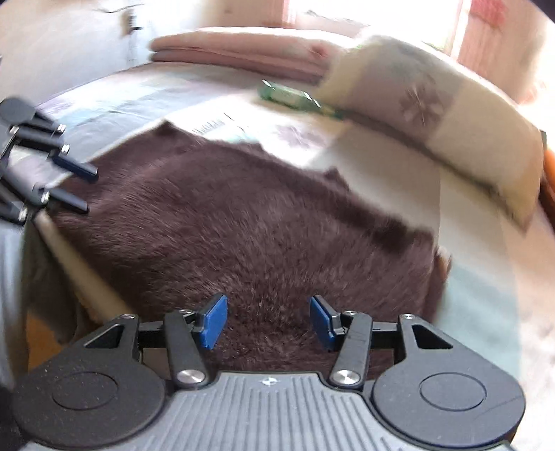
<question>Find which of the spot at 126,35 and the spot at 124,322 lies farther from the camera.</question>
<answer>the spot at 126,35</answer>
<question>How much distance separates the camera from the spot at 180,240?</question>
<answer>23.6cm</answer>
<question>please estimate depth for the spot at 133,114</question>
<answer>53.8cm</answer>
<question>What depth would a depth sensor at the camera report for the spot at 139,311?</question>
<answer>19.1cm</answer>
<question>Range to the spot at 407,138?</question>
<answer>59.6cm</answer>
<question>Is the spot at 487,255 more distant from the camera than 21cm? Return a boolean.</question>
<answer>true</answer>
